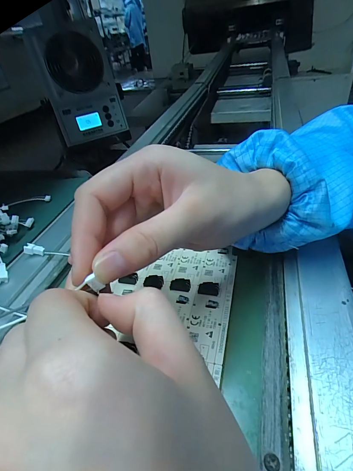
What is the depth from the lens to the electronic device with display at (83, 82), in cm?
62.0
